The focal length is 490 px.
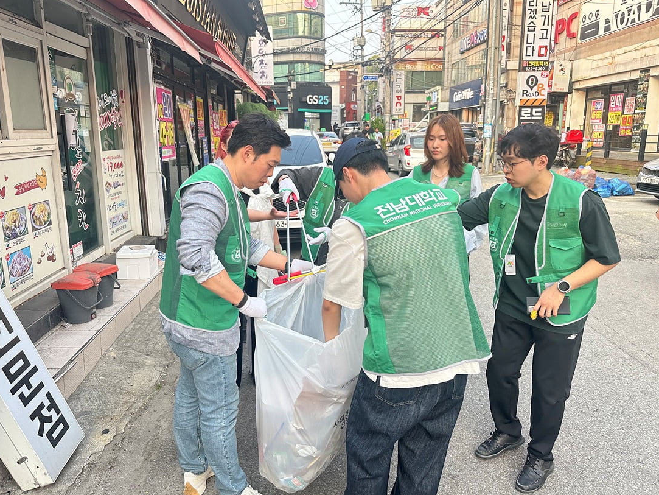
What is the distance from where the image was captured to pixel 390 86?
124ft

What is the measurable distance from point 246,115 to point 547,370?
72.8 inches

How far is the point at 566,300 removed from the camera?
2284 mm

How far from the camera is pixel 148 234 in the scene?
247 inches

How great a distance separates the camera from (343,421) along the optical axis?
214 cm

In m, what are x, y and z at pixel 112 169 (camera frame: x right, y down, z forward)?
(-2.46, -0.88, 5.53)

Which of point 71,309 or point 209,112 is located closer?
point 71,309

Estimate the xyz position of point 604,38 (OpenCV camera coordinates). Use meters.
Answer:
(9.81, -7.46, 17.68)

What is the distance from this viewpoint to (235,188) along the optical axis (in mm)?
2075

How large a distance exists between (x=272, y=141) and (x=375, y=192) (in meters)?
0.57

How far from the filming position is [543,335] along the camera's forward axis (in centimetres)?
238

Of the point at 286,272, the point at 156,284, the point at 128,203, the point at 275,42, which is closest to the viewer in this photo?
the point at 286,272

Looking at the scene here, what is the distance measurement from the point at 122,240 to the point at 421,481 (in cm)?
483

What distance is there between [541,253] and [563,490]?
1.19 meters

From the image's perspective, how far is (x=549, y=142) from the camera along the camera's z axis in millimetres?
2193

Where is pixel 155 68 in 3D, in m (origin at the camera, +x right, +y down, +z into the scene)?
(-2.37, -2.44, 6.64)

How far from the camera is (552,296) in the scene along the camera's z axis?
2215 mm

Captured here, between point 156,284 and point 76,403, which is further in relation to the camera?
point 156,284

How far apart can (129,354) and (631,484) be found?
3316mm

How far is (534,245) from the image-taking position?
2338mm

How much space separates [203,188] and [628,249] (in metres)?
7.10

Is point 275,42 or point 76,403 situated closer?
point 76,403

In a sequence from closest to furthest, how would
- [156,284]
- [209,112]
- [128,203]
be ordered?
[156,284]
[128,203]
[209,112]
